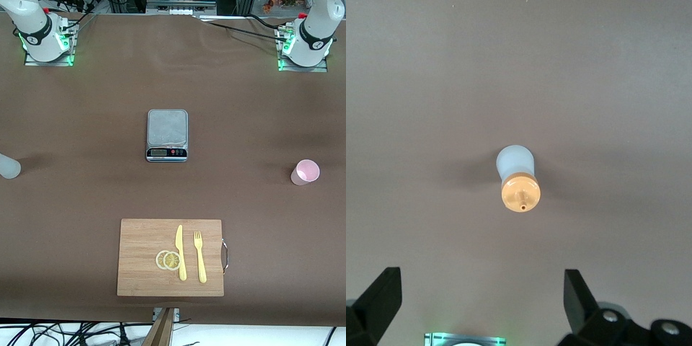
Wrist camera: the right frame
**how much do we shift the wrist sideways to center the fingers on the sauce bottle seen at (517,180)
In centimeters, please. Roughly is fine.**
Right by 3 centimeters.

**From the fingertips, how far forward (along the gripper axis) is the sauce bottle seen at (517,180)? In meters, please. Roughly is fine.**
Roughly 0.22 meters.

